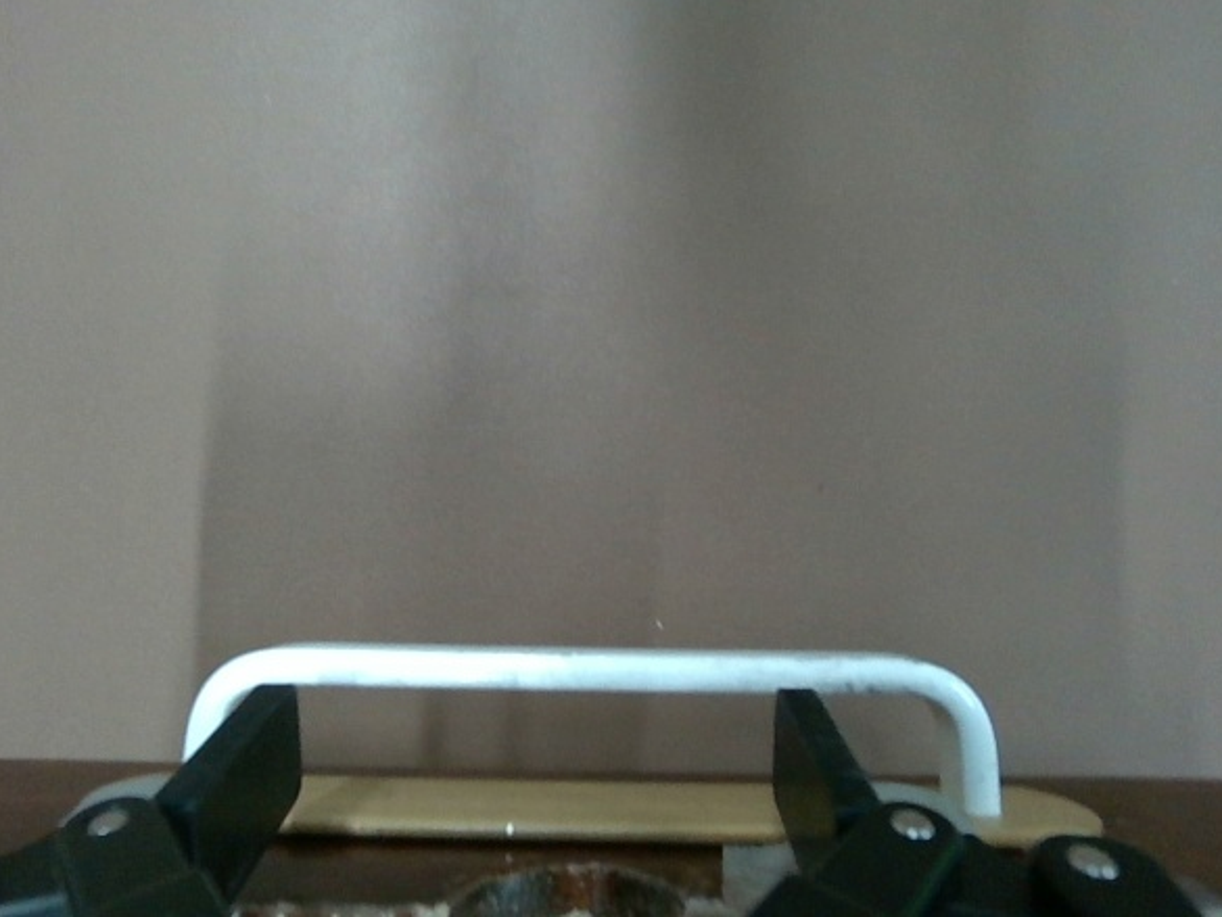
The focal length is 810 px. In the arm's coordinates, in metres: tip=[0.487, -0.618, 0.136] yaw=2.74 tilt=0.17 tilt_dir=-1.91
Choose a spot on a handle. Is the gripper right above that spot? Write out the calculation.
Handle: at (583, 669)
Spot straight below the gripper: (566, 619)
Offset right in the picture ≈ 0.010 m
Offset up in the picture ≈ 0.010 m (as if seen from straight overhead; perspective puts the point's pixel below the landing spot)
Picture right, in the arm's axes = (cos(yaw), sin(yaw)) = (cos(2.74), sin(2.74)) = (-0.920, 0.391)
Picture up, in the arm's axes = (-sin(yaw), cos(yaw)) = (-0.391, -0.920)
Move = offset right × picture right + offset up × picture up = 0.010 × (-0.920, 0.391) + 0.010 × (-0.391, -0.920) = (-0.013, -0.005) m
Target = tip + move = (0.487, -0.618) + (-0.013, -0.005) = (0.474, -0.623) m
Length of the move = √((-0.013)² + (-0.005)²) = 0.014 m
Lined up (within 0.02 m)? 0.014 < 0.02, so yes
